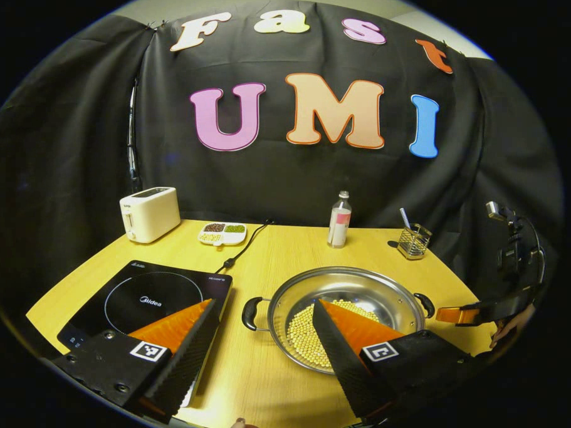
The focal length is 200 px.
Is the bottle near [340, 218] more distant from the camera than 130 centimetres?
No
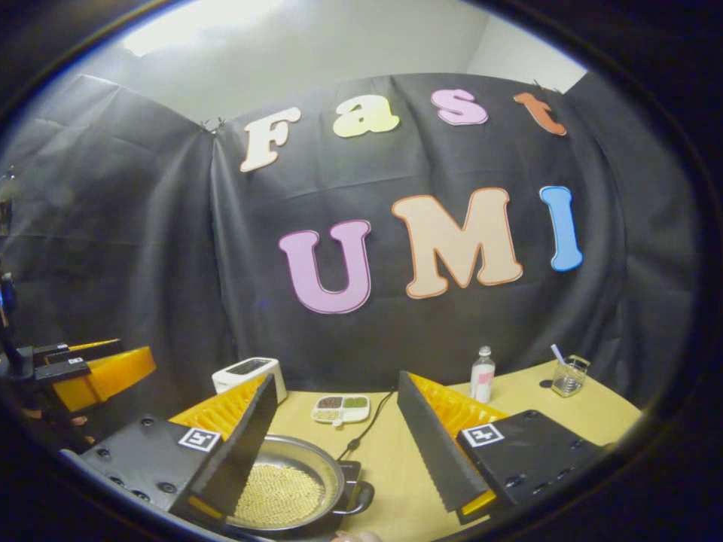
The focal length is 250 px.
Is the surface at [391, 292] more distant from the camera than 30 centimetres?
Yes
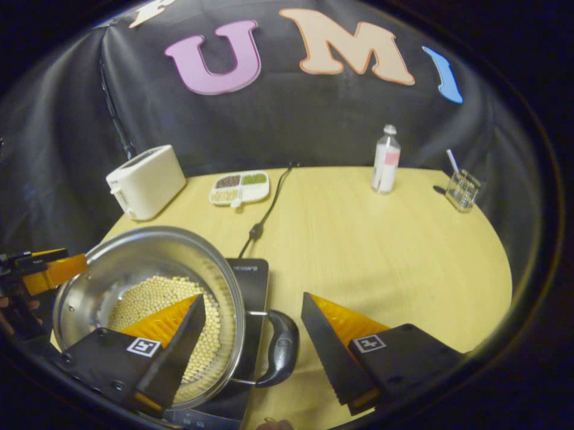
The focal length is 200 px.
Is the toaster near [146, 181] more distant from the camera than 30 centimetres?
Yes
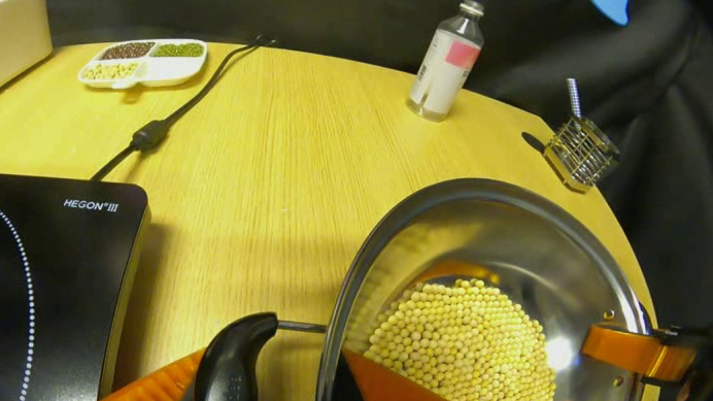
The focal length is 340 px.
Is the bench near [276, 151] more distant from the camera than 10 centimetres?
Yes
